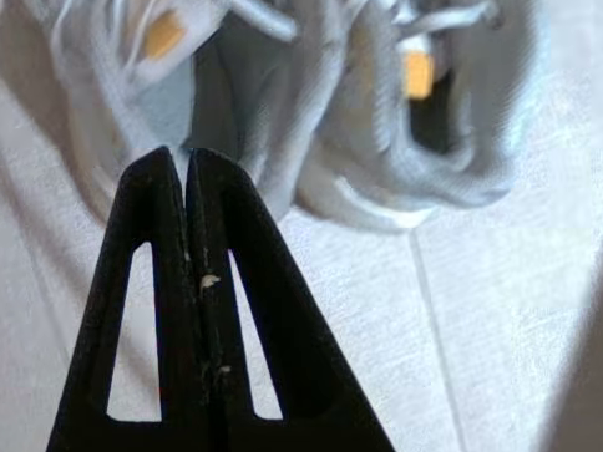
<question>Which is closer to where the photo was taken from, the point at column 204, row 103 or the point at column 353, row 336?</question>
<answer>the point at column 204, row 103</answer>
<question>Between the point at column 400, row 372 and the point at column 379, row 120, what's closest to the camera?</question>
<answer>the point at column 379, row 120</answer>
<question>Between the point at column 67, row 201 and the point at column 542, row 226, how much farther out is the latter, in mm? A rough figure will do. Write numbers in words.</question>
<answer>ninety-nine millimetres</answer>
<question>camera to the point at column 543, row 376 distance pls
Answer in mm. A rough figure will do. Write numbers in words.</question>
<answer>five hundred twenty-eight millimetres</answer>
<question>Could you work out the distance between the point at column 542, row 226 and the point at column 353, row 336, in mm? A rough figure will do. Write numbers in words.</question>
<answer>one hundred twenty-seven millimetres</answer>
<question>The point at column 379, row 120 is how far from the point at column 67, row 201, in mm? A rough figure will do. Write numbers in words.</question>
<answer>one hundred sixty-two millimetres</answer>
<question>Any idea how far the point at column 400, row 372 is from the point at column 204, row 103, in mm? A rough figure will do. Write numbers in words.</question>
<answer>two hundred two millimetres</answer>
